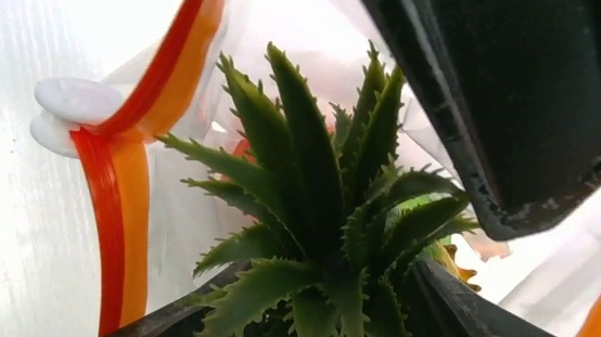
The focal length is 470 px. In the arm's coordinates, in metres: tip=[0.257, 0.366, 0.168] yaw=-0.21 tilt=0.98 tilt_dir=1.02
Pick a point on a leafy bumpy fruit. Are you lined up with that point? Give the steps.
Leafy bumpy fruit: pixel (322, 230)
Going straight down, the gripper lands at: (337, 262)
Gap right in the picture ≈ -0.015 m
Gap up in the picture ≈ 0.011 m
Picture right, in the arm's axes = (cos(yaw), sin(yaw)) = (cos(-0.21), sin(-0.21)) = (0.978, -0.208)
Picture up, in the arm's axes = (-sin(yaw), cos(yaw)) = (0.208, 0.978)
Move = gap right · picture right + gap up · picture up = -0.015 · (0.978, -0.208) + 0.011 · (0.208, 0.978) = (-0.012, 0.014) m
New position = tip + move = (0.257, 0.366) + (-0.012, 0.014) = (0.245, 0.380) m
Distance to move = √((-0.012)² + 0.014²) = 0.018 m
Lined up (within 0.02 m)? 0.018 < 0.02, so yes
